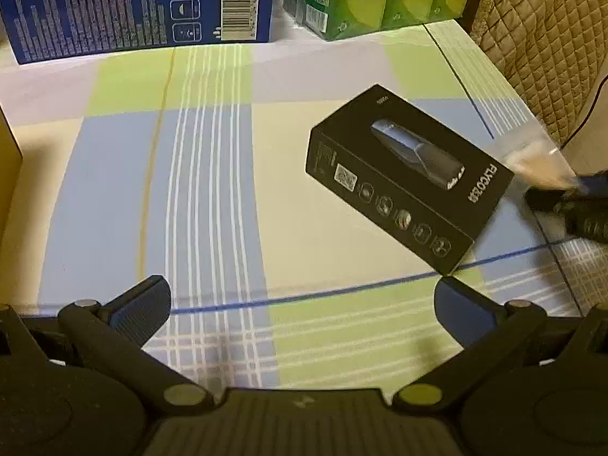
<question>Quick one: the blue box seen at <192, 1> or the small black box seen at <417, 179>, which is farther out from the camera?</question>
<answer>That's the blue box.</answer>
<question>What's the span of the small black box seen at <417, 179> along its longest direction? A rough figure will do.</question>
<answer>Roughly 12 centimeters.</answer>
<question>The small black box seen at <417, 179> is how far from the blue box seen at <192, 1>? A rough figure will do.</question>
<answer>Around 26 centimeters, point to point.</answer>
